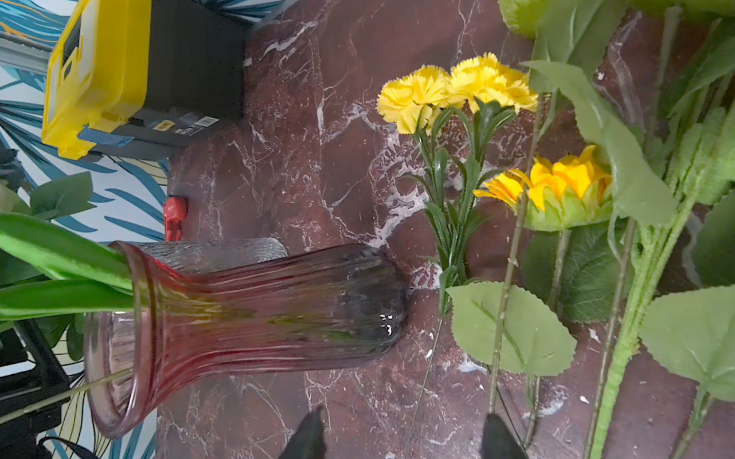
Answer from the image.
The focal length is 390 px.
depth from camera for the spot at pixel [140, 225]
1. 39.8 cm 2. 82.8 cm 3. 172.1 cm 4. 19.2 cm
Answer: 2
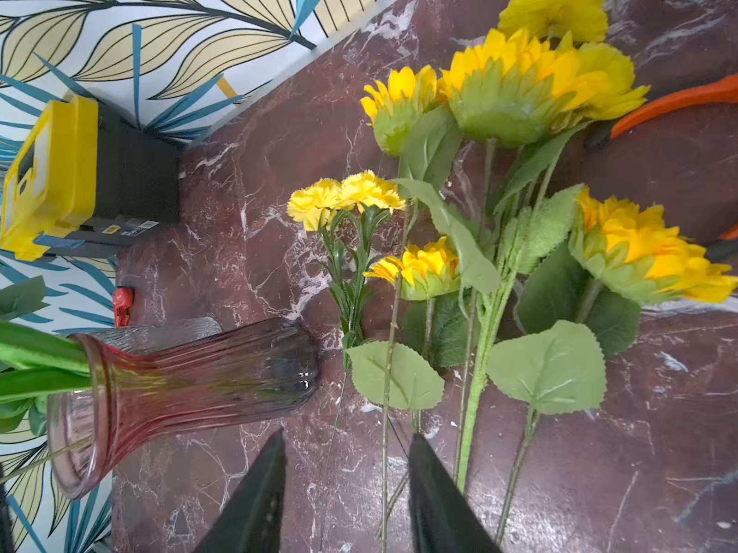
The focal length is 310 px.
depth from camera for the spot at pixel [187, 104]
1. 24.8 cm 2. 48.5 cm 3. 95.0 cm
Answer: 2
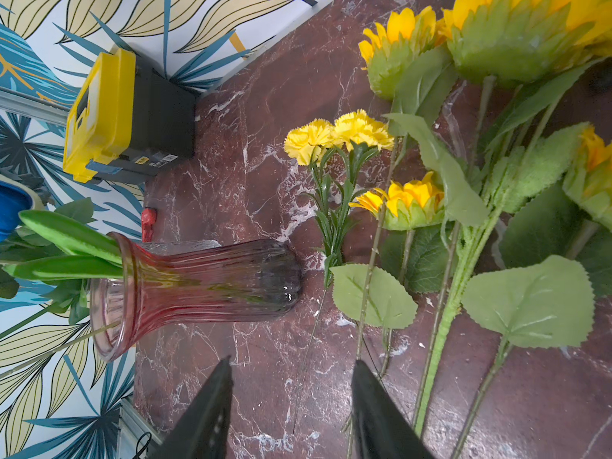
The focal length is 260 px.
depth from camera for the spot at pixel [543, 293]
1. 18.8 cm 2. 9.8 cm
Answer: 1
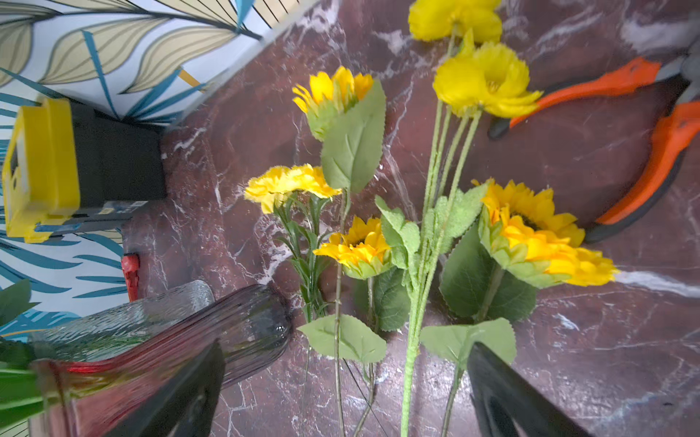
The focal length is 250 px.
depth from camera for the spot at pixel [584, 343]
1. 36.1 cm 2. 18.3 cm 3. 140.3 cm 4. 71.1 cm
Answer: 2
